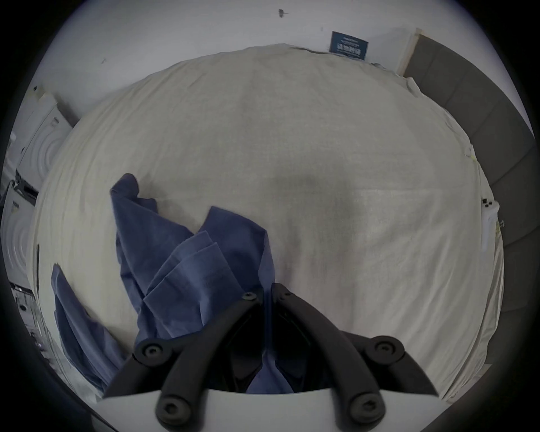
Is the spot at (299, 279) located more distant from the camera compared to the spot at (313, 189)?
No
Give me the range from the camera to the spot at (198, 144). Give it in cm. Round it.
17 cm
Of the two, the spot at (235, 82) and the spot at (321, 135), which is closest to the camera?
The spot at (321, 135)
